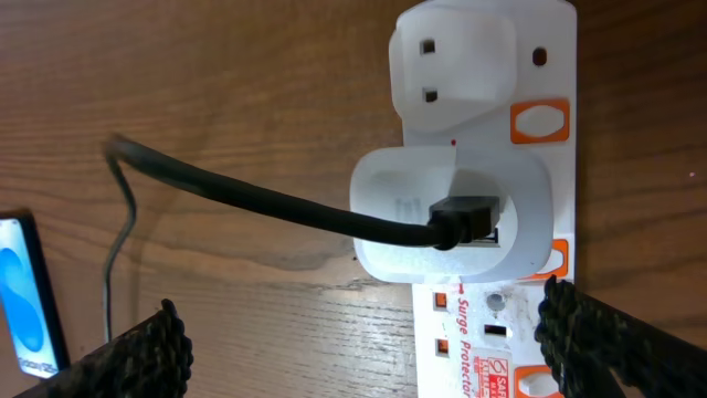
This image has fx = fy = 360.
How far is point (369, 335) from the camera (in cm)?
20.4
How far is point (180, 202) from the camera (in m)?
0.244
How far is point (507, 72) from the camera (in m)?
0.131
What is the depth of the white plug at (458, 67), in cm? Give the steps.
Physical size ≈ 4.6 cm
Opposite edges: (390, 67), (515, 67)
Size in the image = 515 − 390 = 125 px
Distance from the camera = focal length × physical size ÷ size in the image = 360 × 4.6 ÷ 125 = 13.2 cm
